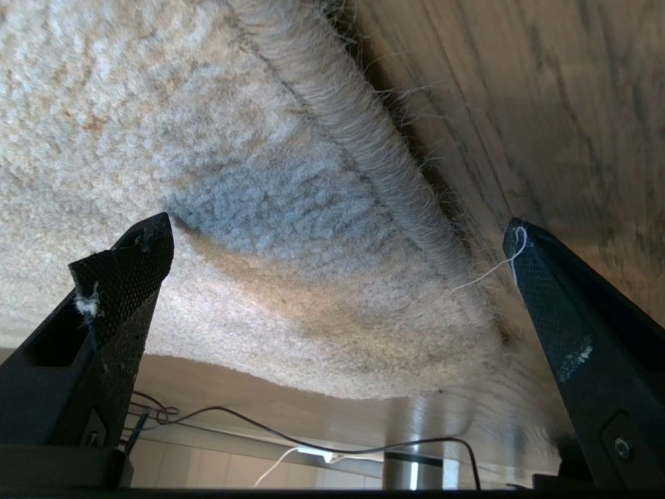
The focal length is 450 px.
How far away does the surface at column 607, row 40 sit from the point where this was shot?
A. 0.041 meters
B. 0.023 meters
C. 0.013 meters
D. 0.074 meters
D.
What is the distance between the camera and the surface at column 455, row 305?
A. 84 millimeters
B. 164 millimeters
B.
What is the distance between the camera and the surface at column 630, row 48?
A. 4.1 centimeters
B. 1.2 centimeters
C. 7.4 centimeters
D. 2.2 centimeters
C.
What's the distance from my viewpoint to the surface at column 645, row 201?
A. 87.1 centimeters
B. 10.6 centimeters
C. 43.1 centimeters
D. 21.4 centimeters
B.
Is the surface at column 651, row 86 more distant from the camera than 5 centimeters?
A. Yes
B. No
A.
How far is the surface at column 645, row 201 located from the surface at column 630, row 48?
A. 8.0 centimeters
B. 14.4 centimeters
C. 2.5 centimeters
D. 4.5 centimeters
D.
